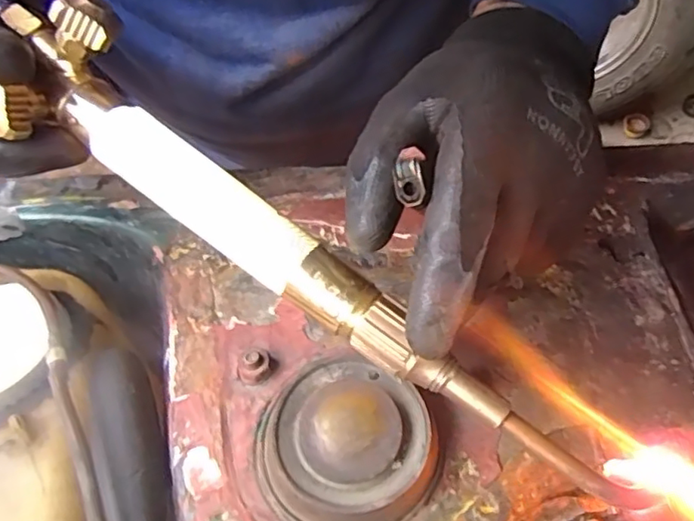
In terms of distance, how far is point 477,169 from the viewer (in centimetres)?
20.5

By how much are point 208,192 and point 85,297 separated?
124 millimetres

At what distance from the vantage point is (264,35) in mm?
288

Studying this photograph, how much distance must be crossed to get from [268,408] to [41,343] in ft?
0.35

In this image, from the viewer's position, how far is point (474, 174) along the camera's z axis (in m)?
0.20

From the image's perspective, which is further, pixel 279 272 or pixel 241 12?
pixel 241 12

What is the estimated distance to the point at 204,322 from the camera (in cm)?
29.2

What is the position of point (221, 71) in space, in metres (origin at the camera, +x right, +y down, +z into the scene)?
(-0.063, -0.097, 0.311)

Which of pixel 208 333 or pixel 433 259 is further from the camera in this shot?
pixel 208 333

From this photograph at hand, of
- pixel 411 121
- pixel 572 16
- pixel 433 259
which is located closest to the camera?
pixel 433 259

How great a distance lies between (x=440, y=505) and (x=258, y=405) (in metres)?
0.09

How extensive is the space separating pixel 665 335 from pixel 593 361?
1.65 inches

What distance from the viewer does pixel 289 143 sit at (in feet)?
1.17

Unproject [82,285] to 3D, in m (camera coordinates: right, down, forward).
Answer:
(-0.142, 0.013, 0.335)

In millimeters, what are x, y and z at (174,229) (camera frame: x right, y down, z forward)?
(-90, -16, 322)

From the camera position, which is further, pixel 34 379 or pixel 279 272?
pixel 34 379

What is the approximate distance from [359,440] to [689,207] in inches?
7.94

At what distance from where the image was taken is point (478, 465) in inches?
9.76

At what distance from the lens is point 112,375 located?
0.899 ft

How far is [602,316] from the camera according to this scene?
29.2 cm

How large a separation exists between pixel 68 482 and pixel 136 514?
3.3cm

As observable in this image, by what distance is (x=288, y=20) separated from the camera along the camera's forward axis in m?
0.28

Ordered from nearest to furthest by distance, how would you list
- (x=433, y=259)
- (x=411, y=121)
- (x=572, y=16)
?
(x=433, y=259)
(x=411, y=121)
(x=572, y=16)
